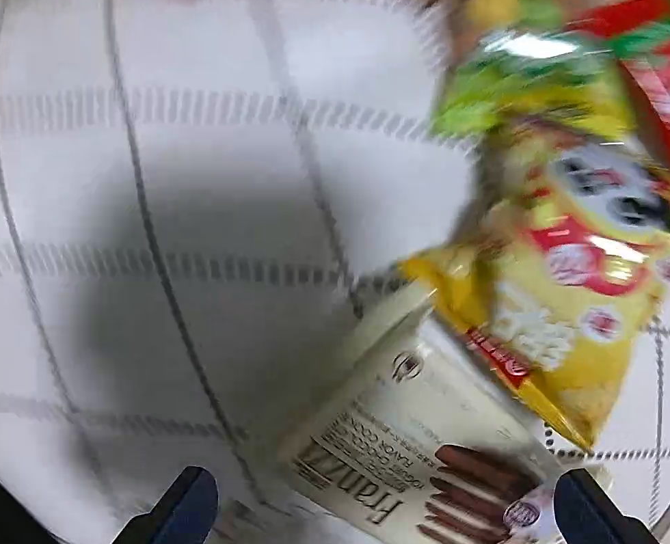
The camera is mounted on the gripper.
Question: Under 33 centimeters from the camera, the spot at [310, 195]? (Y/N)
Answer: Y.

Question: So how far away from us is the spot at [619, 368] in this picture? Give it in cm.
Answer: About 10.8 centimeters.

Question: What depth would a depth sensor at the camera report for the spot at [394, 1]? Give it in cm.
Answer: About 13.5 centimeters.

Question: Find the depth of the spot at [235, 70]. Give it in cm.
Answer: About 13.6 centimeters.

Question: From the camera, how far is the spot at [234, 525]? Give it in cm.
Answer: About 13.6 centimeters.

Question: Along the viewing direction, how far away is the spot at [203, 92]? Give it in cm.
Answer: About 13.6 centimeters.

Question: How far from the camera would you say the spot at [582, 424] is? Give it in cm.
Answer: About 11.2 centimeters.

